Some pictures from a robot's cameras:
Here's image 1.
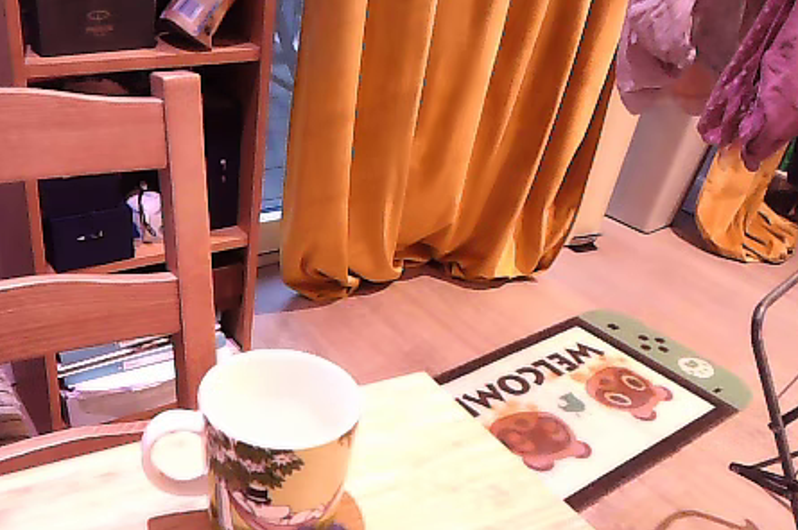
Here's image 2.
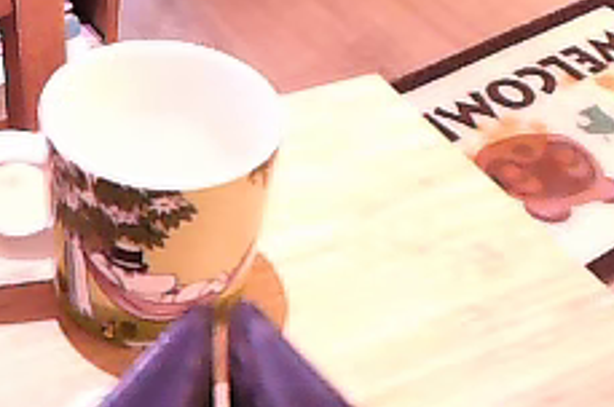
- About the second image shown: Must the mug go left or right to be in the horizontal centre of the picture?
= right
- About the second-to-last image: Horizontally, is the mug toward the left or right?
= left
